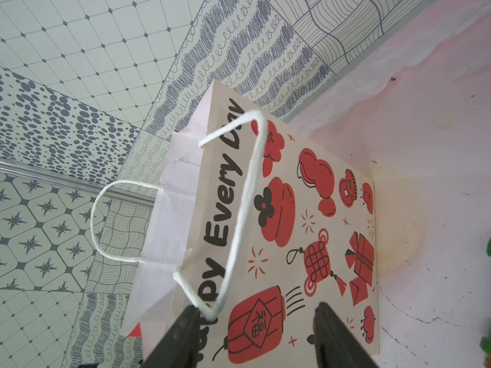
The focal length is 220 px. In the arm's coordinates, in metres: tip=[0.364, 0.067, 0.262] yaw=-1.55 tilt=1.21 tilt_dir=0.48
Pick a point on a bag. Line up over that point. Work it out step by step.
Bag: pixel (310, 242)
Spot straight below the gripper: (431, 323)
Gap right in the picture ≈ -0.038 m
Gap up in the picture ≈ 0.061 m
Picture right, in the arm's axes = (cos(yaw), sin(yaw)) = (cos(-1.55), sin(-1.55)) = (0.021, -1.000)
Picture up, in the arm's axes = (-sin(yaw), cos(yaw)) = (1.000, 0.021)
Move = gap right × picture right + gap up × picture up = -0.038 × (0.021, -1.000) + 0.061 × (1.000, 0.021) = (0.060, 0.039) m
Target = tip + move = (0.364, 0.067) + (0.060, 0.039) = (0.424, 0.106) m
Length of the move = √(0.060² + 0.039²) = 0.072 m
Already lined up (within 0.02 m)? 0.072 ≥ 0.02, so no
